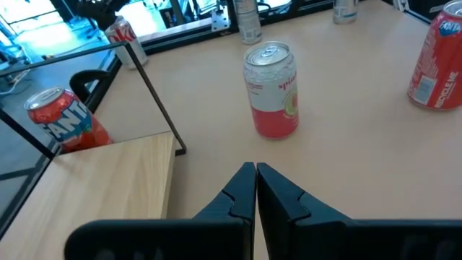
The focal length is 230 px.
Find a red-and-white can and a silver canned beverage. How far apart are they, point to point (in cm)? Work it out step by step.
Red-and-white can: pixel (435, 86), depth: about 29.0 cm
Silver canned beverage: pixel (350, 13), depth: about 51.8 cm
Gap across the image: about 21.0 cm
Depth gap = 51.8 - 29.0 = 22.8 cm
Straight-line distance = sqrt(gap across the image^2 + depth gap^2) = sqrt(21.0^2 + 22.8^2) = 31.0 cm
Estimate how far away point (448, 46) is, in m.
0.259
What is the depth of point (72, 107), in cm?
32.7
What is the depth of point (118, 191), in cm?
27.4
